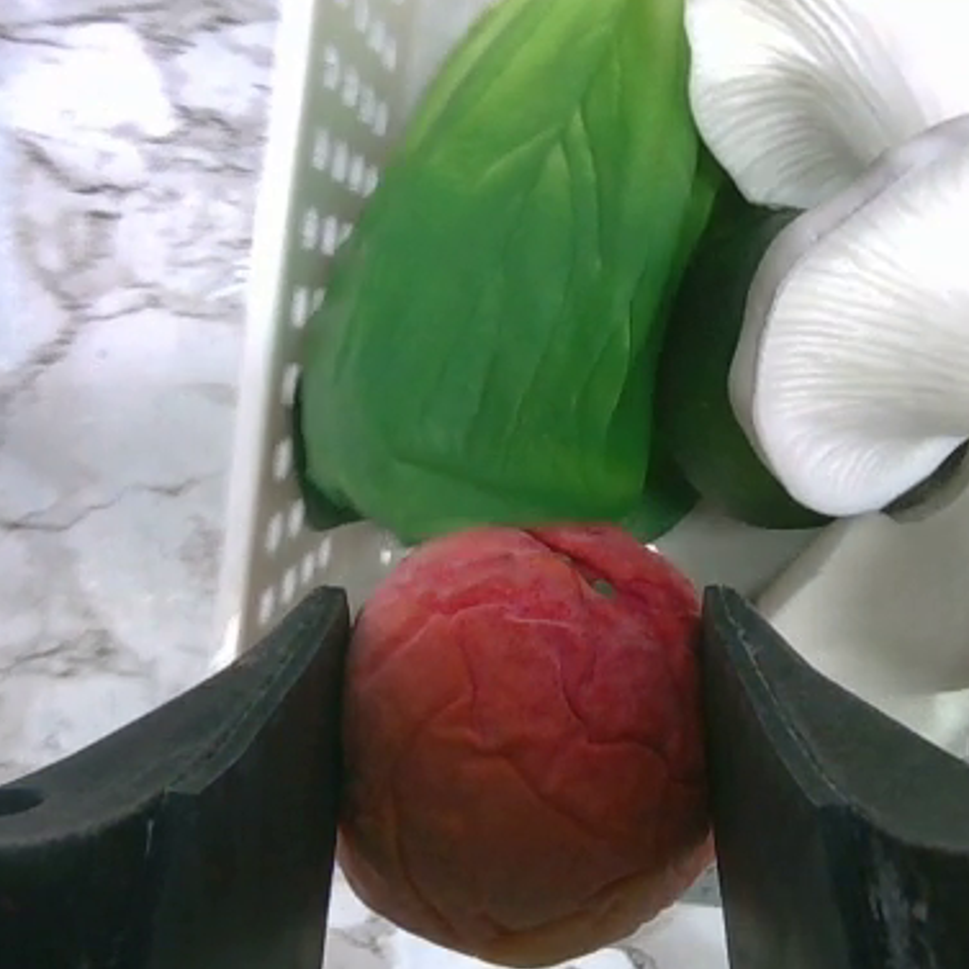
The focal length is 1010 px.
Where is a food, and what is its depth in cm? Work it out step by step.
Pixel: (523, 705)
Endpoints: (524, 533), (524, 965)
Size in pixels = 965 - 533 = 432 px
True size ~ 5.4 cm
Depth = focal length * true size / size in pixels = 1010 * 5.4 / 432 = 12.6 cm
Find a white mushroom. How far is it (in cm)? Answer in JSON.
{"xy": [882, 1], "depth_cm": 15.4}
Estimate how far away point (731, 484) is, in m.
0.199
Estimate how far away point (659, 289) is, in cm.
19.4
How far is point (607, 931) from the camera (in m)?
0.124
